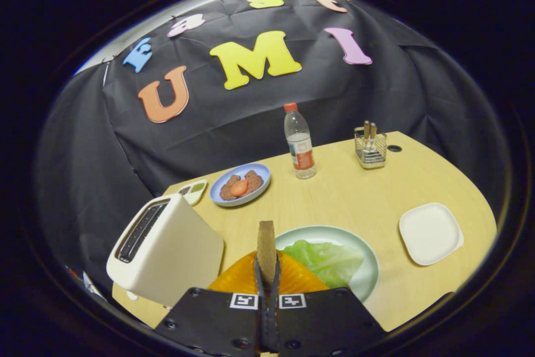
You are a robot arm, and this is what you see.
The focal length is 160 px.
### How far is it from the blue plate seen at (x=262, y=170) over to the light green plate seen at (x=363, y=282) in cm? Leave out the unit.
46.8

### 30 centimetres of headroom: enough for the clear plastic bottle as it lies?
yes

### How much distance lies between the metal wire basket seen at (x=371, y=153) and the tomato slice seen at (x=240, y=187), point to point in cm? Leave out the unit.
40.3

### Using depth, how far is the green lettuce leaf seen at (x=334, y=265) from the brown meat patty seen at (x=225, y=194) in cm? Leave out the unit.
38.4

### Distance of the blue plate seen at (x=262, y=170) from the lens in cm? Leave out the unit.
53.8

